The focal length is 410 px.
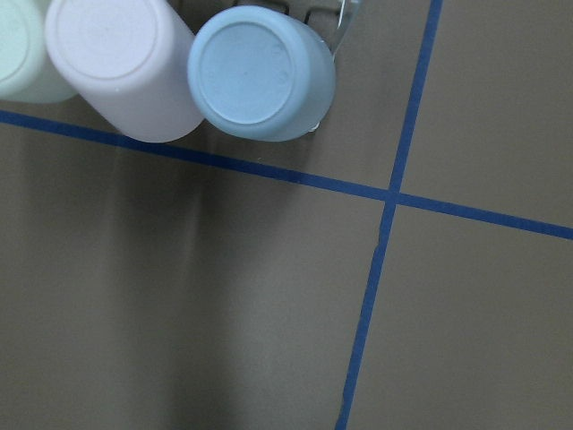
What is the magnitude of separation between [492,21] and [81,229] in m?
0.387

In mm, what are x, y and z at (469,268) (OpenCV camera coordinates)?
(159, 48, 362)

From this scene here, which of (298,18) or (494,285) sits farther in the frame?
(494,285)

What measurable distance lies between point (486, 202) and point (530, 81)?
0.109m

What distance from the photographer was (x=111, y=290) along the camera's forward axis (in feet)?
1.155

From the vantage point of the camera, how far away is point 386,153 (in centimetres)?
35.2

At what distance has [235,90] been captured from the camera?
189mm

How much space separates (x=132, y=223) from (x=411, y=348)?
26.5 centimetres

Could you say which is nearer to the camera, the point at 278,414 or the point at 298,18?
the point at 298,18

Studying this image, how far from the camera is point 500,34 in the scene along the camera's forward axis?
34.8 cm

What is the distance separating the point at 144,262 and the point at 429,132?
0.871 feet

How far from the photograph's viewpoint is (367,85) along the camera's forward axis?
347mm

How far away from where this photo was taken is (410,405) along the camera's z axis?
36.9 centimetres

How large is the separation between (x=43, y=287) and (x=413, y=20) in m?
0.383

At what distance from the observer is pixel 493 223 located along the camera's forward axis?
1.178 ft

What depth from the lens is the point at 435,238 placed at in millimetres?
359

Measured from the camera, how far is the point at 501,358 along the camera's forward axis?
1.211 ft

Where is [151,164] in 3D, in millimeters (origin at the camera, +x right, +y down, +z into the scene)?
(-113, -41, 345)

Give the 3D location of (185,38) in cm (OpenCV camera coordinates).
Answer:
(-4.9, -8.5, 20.0)

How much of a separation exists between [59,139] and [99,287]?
0.418 ft
